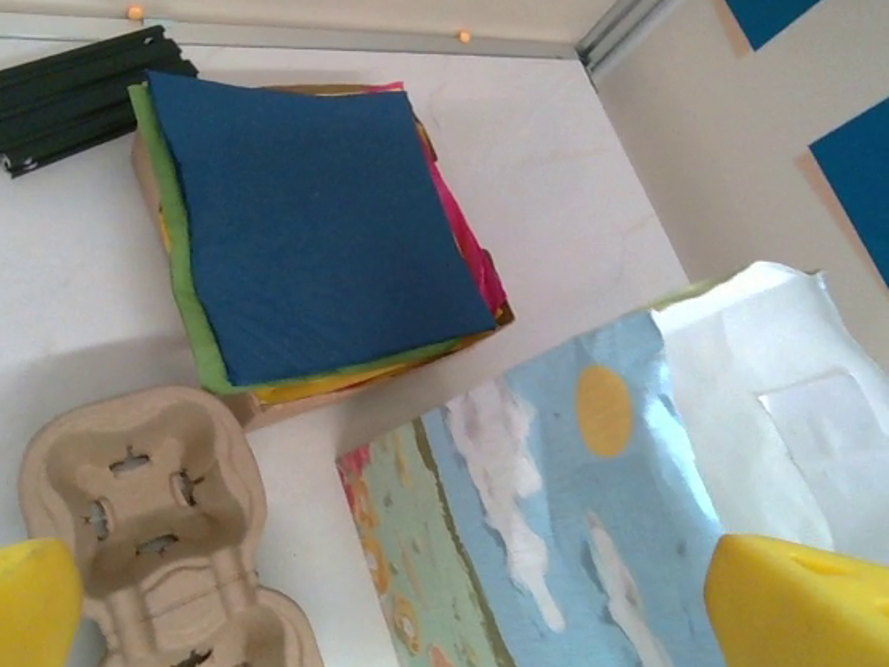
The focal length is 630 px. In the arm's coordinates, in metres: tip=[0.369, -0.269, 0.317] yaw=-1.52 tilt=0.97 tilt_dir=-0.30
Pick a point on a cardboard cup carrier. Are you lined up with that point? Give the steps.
Cardboard cup carrier: at (157, 544)
Spot straight below the gripper: (161, 611)
Offset right in the image ≈ -0.001 m
Offset up in the image ≈ 0.034 m
Image right, in the arm's axes = (cos(yaw), sin(yaw)) = (cos(-1.52), sin(-1.52)) = (0.051, -0.999)
Image up, in the arm's axes = (-sin(yaw), cos(yaw)) = (0.999, 0.051)
Move = offset right × image right + offset up × image up = -0.001 × (0.051, -0.999) + 0.034 × (0.999, 0.051) = (0.034, 0.003) m
Target = tip + move = (0.369, -0.269) + (0.034, 0.003) = (0.403, -0.266) m
Distance to move = √(0.034² + 0.003²) = 0.034 m
Lined up (within 0.02 m)? 0.034 ≥ 0.02, so no
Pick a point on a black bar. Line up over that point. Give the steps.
Black bar: at (63, 99)
Spot straight below the gripper: (161, 611)
Offset right in the image ≈ -0.098 m
Offset up in the image ≈ 0.303 m
Image right, in the arm's axes = (cos(yaw), sin(yaw)) = (cos(-1.52), sin(-1.52)) = (0.051, -0.999)
Image up, in the arm's axes = (-sin(yaw), cos(yaw)) = (0.999, 0.051)
Move = offset right × image right + offset up × image up = -0.098 × (0.051, -0.999) + 0.303 × (0.999, 0.051) = (0.298, 0.113) m
Target = tip + move = (0.369, -0.269) + (0.298, 0.113) = (0.667, -0.156) m
Distance to move = √(0.298² + 0.113²) = 0.319 m
Lined up already (within 0.02 m)? 0.319 ≥ 0.02, so no
